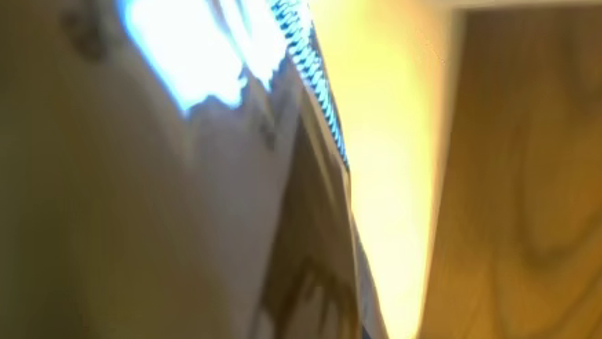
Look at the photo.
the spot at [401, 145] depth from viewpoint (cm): 34.3
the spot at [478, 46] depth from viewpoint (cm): 31.6
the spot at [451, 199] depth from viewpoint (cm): 37.4
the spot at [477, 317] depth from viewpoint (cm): 37.4
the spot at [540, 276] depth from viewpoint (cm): 30.5
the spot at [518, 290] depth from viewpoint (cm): 32.6
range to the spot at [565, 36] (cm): 25.6
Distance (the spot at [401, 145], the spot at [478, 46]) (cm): 9.0
